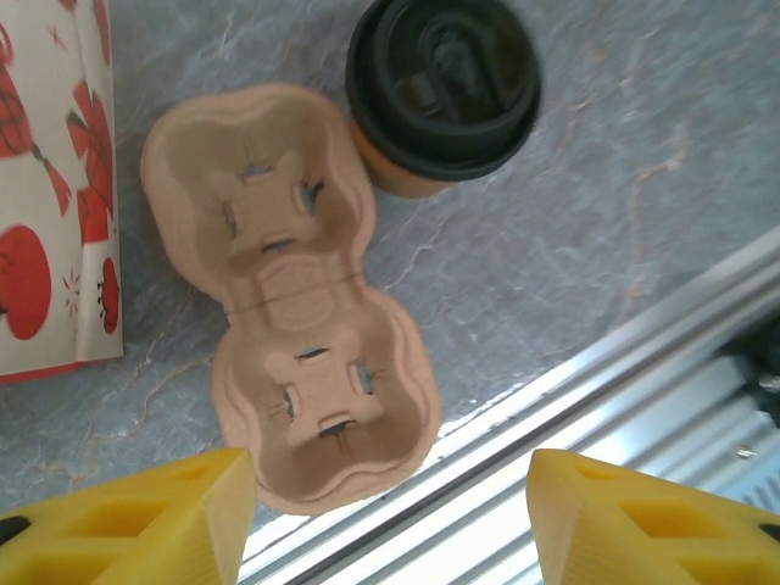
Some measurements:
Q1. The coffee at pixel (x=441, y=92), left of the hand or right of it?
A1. right

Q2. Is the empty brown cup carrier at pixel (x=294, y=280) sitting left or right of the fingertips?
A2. left

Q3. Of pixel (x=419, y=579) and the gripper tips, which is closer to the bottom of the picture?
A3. pixel (x=419, y=579)

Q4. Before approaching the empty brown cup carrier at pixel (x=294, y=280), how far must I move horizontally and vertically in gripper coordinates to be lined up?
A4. 4.8 centimetres left, 2.6 centimetres down

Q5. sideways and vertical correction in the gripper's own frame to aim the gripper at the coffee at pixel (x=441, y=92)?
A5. 2.0 centimetres right, 6.1 centimetres up

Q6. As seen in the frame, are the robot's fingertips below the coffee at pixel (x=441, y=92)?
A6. yes

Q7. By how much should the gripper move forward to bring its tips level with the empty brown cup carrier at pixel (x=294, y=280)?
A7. 14.8 centimetres

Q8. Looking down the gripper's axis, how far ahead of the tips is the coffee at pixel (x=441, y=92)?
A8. 14.3 centimetres

